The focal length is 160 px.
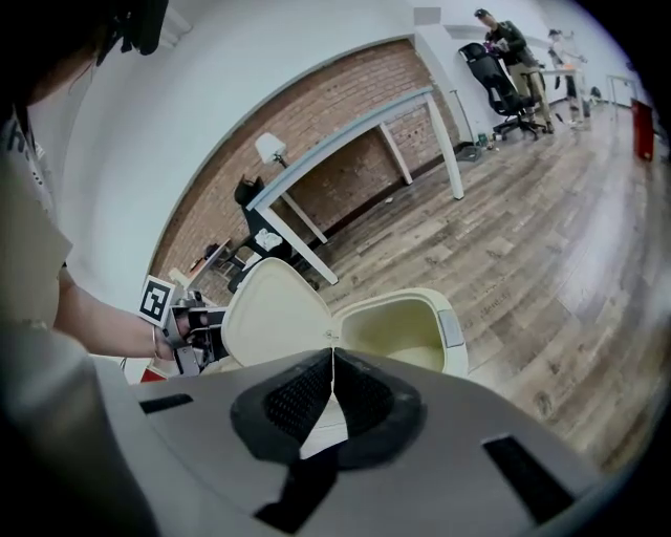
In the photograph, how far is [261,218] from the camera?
1176 millimetres

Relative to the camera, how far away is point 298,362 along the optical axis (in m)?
0.086

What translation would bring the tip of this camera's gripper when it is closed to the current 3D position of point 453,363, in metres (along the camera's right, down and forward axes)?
(0.186, 0.087, 0.077)

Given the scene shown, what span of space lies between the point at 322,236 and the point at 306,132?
40.45 inches

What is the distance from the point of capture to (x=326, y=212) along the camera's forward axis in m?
1.595

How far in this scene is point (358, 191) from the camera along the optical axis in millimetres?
1514

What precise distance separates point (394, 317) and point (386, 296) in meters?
0.060

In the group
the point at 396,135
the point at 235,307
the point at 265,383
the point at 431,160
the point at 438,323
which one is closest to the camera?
the point at 265,383

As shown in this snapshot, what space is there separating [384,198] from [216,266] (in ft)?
6.880

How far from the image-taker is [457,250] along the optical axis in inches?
27.73

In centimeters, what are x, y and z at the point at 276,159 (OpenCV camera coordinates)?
(-46.0, -87.8, 106.5)

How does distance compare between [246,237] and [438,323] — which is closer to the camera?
[438,323]

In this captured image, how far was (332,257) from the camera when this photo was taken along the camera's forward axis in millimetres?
1424

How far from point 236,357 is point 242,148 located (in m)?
1.719

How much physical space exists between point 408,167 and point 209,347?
6.531ft

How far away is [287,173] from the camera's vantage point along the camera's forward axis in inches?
27.34

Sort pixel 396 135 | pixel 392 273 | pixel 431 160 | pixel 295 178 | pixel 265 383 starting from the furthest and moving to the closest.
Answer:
1. pixel 431 160
2. pixel 396 135
3. pixel 392 273
4. pixel 295 178
5. pixel 265 383

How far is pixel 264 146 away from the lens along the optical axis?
3.131ft

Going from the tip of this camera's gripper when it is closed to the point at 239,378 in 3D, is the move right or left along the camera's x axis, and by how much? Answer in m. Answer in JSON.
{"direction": "left", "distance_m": 0.039}

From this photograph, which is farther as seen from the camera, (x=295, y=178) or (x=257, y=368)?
(x=295, y=178)

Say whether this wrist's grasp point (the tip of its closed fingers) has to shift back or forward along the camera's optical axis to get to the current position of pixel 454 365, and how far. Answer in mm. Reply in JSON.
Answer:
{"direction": "forward", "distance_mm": 75}

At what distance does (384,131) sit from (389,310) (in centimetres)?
162.7

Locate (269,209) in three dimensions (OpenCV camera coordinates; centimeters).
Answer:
(-35.4, -33.8, 80.5)

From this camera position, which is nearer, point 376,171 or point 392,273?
point 392,273

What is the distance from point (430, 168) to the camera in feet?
4.679

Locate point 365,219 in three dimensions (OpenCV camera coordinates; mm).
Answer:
(314, -511, 1533)

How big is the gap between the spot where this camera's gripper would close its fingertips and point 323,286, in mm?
1119
